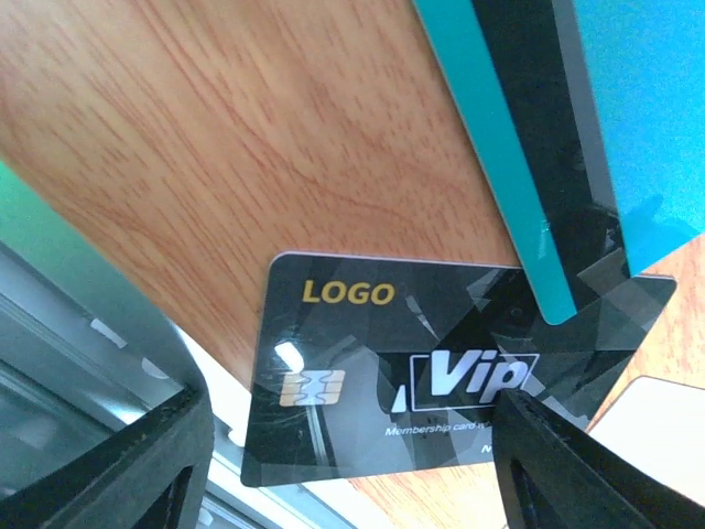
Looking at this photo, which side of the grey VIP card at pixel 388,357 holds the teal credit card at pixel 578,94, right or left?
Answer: right
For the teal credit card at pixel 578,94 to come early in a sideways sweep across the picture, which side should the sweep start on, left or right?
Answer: right
